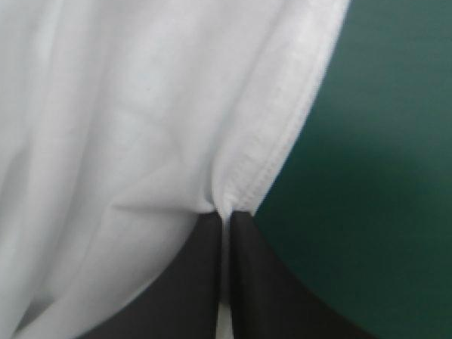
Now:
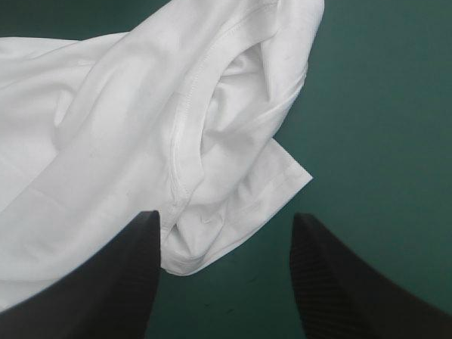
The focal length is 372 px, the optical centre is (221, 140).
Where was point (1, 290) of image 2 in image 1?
out of view
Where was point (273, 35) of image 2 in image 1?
out of view
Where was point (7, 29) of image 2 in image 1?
out of view
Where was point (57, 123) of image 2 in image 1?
out of view
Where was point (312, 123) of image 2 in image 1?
out of view
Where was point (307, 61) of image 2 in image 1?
out of view
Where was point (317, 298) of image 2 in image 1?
on the gripper
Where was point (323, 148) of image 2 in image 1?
out of view
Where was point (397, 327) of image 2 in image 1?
on the gripper
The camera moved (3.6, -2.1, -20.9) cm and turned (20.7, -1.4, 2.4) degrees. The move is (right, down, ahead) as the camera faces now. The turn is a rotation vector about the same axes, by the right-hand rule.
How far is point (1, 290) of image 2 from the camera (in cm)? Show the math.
In image 1: out of view, so can't triangulate
Estimated depth: about 32.0 cm
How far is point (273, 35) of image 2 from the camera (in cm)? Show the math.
In image 1: out of view, so can't triangulate
Estimated depth: about 29.8 cm
